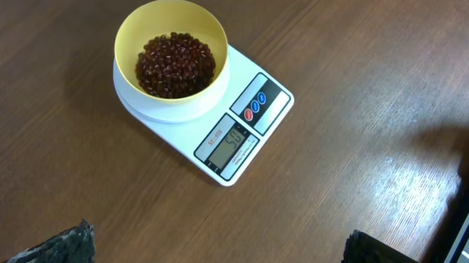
In the wrist-mounted camera's picture, how far above or below the tool's aim does the yellow bowl seen at (x=165, y=17) appear? (Unit: mm) A rough figure will do. Number only. Use signs: + is up.
71

How far does the hand have to reach forward to get level with the white scale seen at (x=218, y=131)? (Unit: mm) A rough figure will do. Number only.
241

Is the yellow bowl seen at (x=165, y=17) left or right of the robot hand?
left

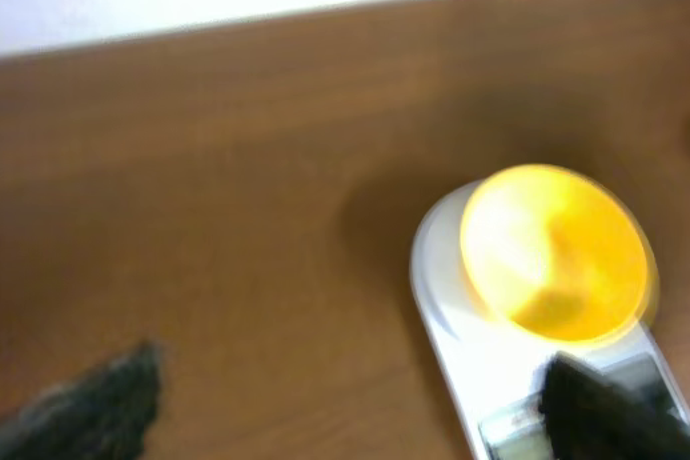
How far does the hand have to reach forward to get level with the scale seen at (x=492, y=358)? (Unit: mm) A rough figure will do. Number only.
150

Is the scale seen at (x=492, y=358) left or right of the robot hand?
right

